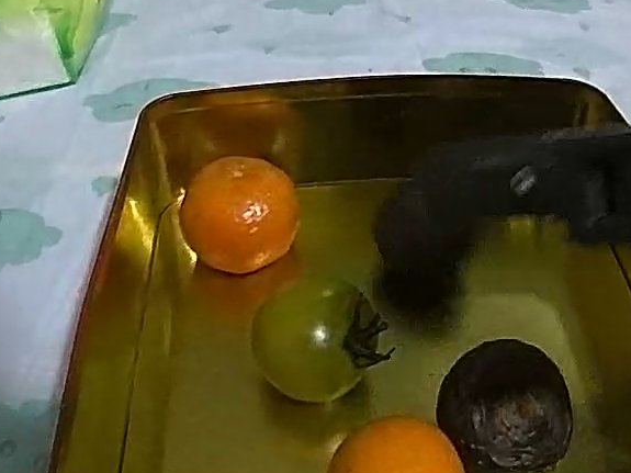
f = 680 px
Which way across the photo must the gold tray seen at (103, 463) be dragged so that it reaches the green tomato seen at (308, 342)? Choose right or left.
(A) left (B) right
B

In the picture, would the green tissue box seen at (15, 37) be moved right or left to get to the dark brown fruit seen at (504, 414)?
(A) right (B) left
A

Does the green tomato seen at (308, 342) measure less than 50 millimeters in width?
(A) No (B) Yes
B

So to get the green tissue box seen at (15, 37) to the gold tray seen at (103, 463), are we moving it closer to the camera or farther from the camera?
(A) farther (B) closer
B

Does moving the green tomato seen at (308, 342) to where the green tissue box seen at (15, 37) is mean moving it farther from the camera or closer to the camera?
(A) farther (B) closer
A

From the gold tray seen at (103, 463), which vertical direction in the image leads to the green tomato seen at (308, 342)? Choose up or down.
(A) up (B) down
A

